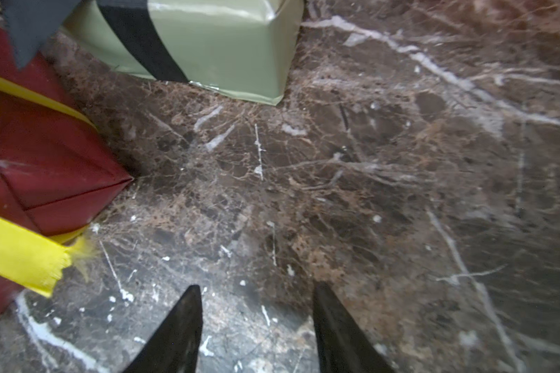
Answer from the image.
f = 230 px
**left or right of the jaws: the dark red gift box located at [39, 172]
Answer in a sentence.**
The lateral correction needed for the dark red gift box located at [39, 172] is to the left.

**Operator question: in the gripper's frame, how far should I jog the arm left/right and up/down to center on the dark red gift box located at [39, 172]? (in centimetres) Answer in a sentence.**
To line the gripper up with the dark red gift box located at [39, 172] in its own frame, it should move 10.2 cm to the left and 3.6 cm up.

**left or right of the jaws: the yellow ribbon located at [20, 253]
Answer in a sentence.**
The lateral correction needed for the yellow ribbon located at [20, 253] is to the left.

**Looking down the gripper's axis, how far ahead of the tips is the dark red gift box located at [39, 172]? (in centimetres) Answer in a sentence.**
Along the tool axis, the dark red gift box located at [39, 172] sits beyond the tool tip by 3.2 cm.

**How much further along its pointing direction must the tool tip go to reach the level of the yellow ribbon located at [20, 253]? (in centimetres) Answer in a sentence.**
Ignoring sideways offset, the yellow ribbon located at [20, 253] is ahead of the fingertips along the tool axis by 0.8 cm.

